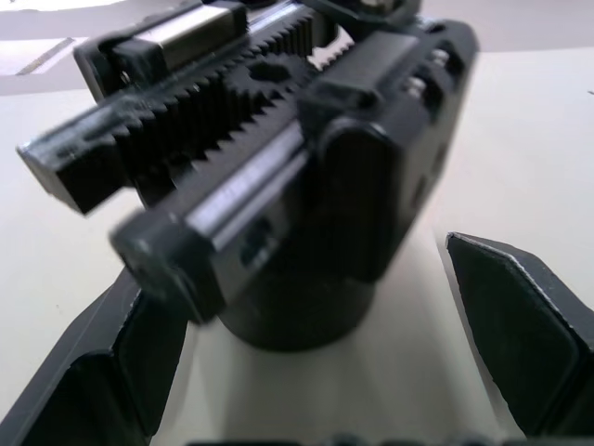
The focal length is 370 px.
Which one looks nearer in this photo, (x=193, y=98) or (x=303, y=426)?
(x=193, y=98)

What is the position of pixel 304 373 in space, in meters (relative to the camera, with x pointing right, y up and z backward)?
(0.002, -0.037, -0.089)

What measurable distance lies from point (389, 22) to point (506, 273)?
0.179 feet

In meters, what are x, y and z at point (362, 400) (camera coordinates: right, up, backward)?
(0.015, -0.043, -0.086)

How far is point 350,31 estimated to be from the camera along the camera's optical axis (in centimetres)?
7.2

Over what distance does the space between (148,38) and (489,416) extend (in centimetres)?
10.4

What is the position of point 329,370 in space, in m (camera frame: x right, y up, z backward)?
(0.008, -0.037, -0.090)

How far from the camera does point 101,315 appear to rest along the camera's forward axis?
64mm

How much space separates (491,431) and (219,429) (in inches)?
2.40

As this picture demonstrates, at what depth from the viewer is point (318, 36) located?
7.9cm

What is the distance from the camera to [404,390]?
0.087 meters

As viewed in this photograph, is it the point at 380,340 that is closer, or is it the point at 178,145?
the point at 178,145

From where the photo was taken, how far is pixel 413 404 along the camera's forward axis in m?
0.085

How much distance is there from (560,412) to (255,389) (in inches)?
2.42

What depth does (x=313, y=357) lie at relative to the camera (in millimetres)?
93

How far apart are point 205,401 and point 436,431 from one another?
0.176 ft

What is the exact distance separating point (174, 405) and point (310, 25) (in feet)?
0.302

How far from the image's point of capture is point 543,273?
0.228ft

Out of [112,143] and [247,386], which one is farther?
[247,386]

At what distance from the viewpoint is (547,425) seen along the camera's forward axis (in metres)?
0.064

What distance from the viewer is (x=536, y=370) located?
0.065 m
